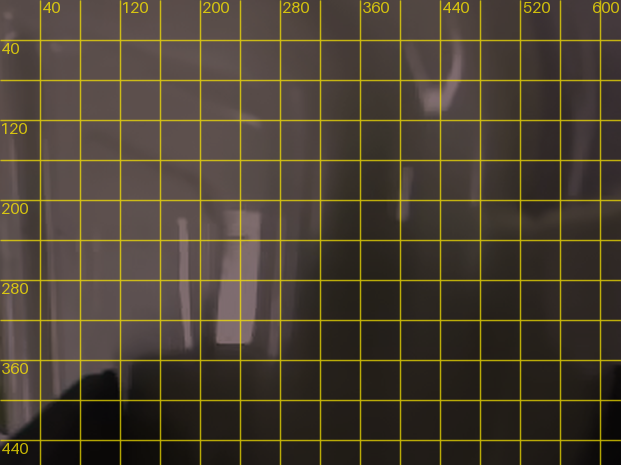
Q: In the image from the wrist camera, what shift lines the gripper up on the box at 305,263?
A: left: 0.5 cm; up: 3.4 cm
